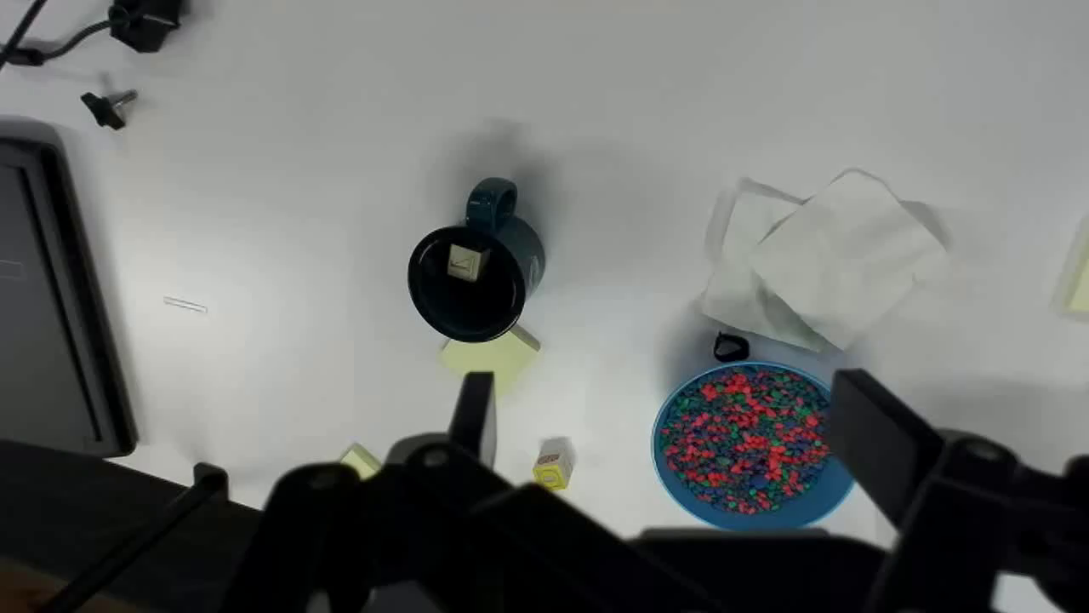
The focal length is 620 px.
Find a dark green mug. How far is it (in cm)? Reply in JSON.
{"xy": [478, 260], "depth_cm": 51.8}
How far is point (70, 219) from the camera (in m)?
0.708
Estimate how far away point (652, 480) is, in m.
0.663
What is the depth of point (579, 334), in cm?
62.0
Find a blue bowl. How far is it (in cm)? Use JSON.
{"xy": [803, 509], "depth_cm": 57.1}
